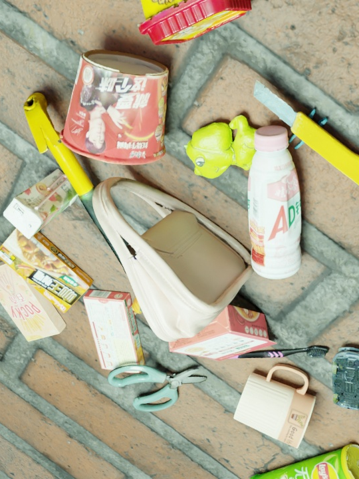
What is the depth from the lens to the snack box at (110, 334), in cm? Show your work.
Opposite edges: (95, 289), (112, 370)
Real size across the view ≈ 14.0 cm
Size in the image = √((112 - 95)² + (370 - 289)²) = 83 px
Focal length ≈ 610 px
Depth = focal length · real size / size in the image = 610 · 14.0 / 83 = 102.9 cm
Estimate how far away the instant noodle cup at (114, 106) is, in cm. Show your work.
Opposite edges: (114, 51), (115, 164)
Real size across the view ≈ 14.0 cm
Size in the image = √((115 - 114)² + (164 - 51)²) = 113 px
Depth = focal length · real size / size in the image = 610 · 14.0 / 113 = 75.6 cm
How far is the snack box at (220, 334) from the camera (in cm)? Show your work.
Opposite edges: (170, 351), (266, 320)
Real size across the view ≈ 15.1 cm
Size in the image = √((266 - 170)² + (351 - 320)²) = 101 px
Depth = focal length · real size / size in the image = 610 · 15.1 / 101 = 91.2 cm
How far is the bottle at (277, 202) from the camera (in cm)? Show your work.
Opposite edges: (274, 125), (274, 279)
Real size across the view ≈ 19.6 cm
Size in the image = 279 - 125 = 154 px
Depth = focal length · real size / size in the image = 610 · 19.6 / 154 = 77.6 cm
